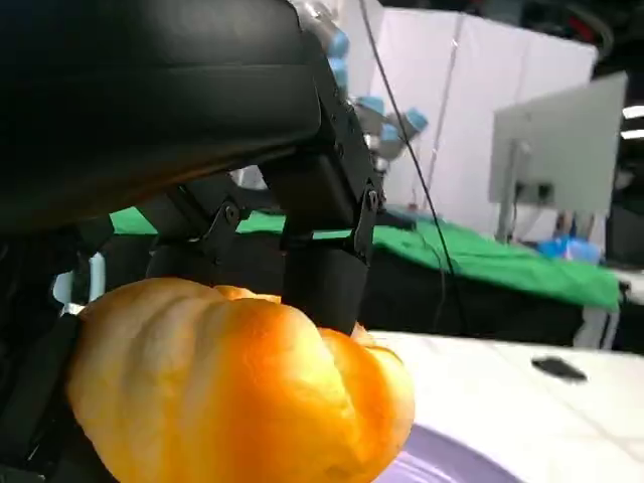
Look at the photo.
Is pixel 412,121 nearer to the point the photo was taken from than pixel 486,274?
no
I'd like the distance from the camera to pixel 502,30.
around 1.98 m
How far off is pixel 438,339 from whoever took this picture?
around 0.52 m
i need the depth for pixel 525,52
around 2.00 m
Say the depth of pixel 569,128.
around 1.13 m
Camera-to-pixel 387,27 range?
around 1.98 m
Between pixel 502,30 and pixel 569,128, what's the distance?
around 1.14 m
